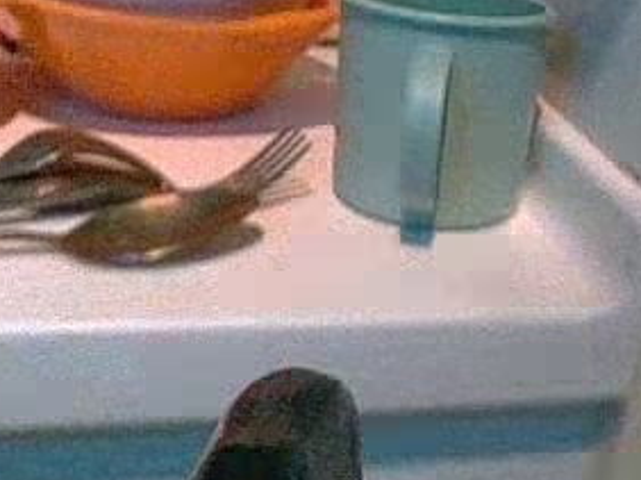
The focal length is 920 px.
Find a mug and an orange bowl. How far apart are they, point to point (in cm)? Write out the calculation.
Mug: pixel (444, 58), depth ≈ 31.3 cm
Orange bowl: pixel (142, 64), depth ≈ 38.4 cm
Difference across the image ≈ 12.7 cm
Depth difference = 38.4 − 31.3 = 7.1 cm
Total distance = √(difference across the image² + depth difference²) = √(12.7² + 7.1²) = 14.5 cm
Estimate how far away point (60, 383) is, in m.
0.273
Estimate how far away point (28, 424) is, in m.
0.277
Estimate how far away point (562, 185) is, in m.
0.355
